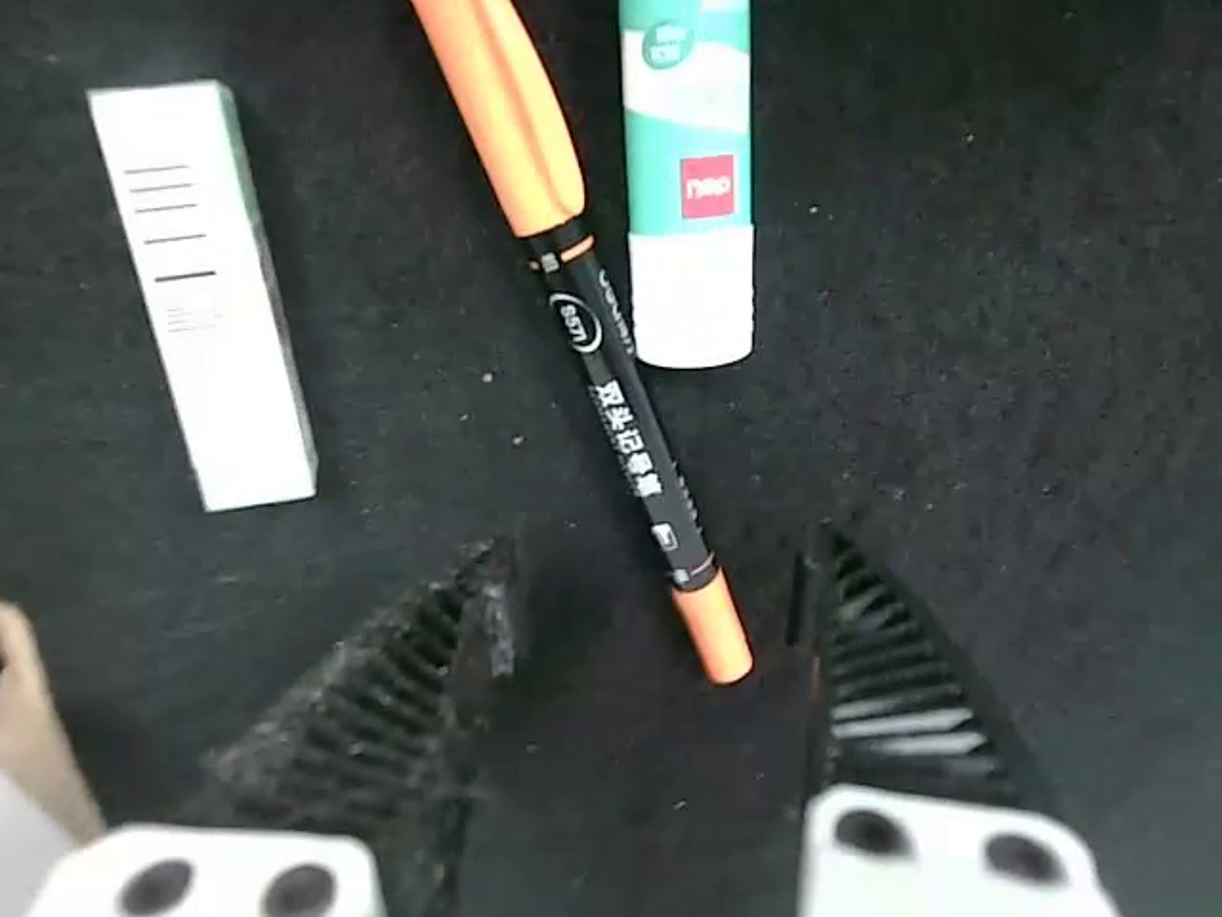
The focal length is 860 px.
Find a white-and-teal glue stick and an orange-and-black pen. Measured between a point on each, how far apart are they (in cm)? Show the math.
White-and-teal glue stick: at (688, 209), depth ≈ 13.9 cm
Orange-and-black pen: at (613, 402), depth ≈ 15.2 cm
Difference across the image ≈ 3.2 cm
Depth difference = 15.2 − 13.9 = 1.3 cm
Distance = √(difference across the image² + depth difference²) = √(3.2² + 1.3²) = 3.5 cm
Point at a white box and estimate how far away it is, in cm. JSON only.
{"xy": [201, 295], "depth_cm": 12.7}
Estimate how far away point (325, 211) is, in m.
0.136
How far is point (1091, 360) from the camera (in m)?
0.191
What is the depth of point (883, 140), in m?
0.159
